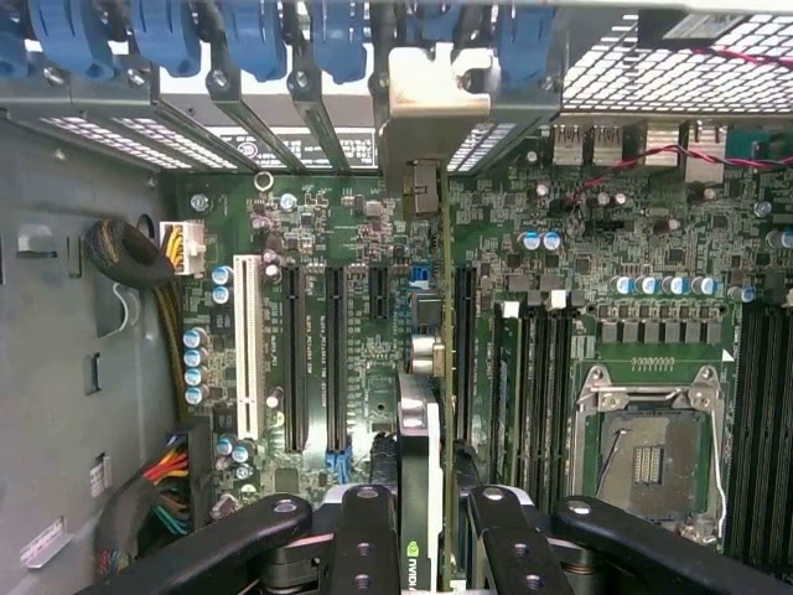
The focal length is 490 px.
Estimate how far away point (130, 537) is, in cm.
17.9
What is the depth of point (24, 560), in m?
0.144
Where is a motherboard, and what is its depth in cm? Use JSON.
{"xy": [496, 223], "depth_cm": 23.3}
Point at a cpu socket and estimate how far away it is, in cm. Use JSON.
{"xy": [644, 453], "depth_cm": 24.4}
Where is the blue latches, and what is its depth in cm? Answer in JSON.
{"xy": [254, 30], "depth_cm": 10.5}
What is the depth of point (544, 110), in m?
0.125
